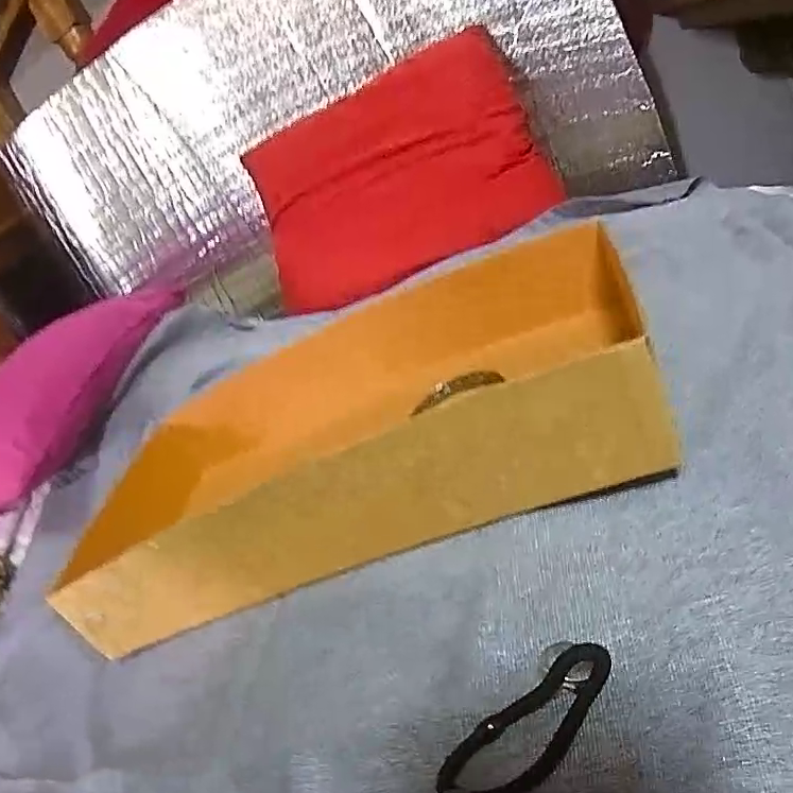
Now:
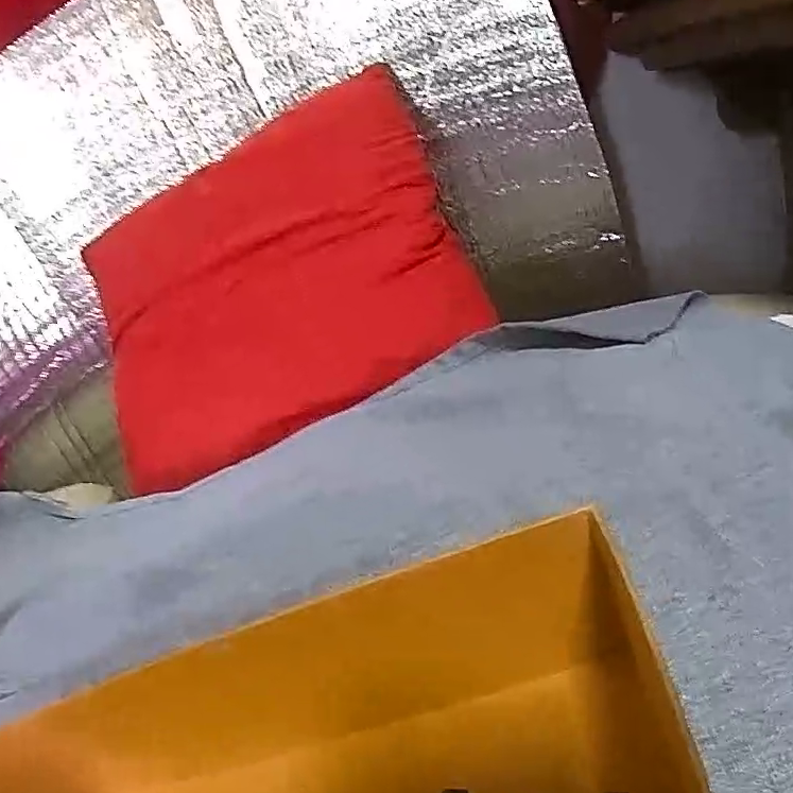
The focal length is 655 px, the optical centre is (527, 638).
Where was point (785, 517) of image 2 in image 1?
[708, 257]
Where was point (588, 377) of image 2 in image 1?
[620, 222]
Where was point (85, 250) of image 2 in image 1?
[244, 155]
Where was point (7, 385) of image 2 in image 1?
[169, 260]
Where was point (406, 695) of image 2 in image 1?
[504, 324]
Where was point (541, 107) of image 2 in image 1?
[602, 58]
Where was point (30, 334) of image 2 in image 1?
[191, 220]
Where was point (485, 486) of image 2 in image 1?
hidden
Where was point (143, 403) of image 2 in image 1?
[300, 261]
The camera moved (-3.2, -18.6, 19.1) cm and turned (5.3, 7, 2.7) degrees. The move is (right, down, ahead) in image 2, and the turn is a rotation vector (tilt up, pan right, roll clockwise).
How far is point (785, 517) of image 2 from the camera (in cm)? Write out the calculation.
Match in image 1: (708, 257)
Lens distortion: too large to triangulate
Estimated depth ≈ 22.9 cm
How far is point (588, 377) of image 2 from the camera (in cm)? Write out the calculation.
Match in image 1: (620, 222)
Lens distortion: too large to triangulate
Estimated depth ≈ 36.6 cm
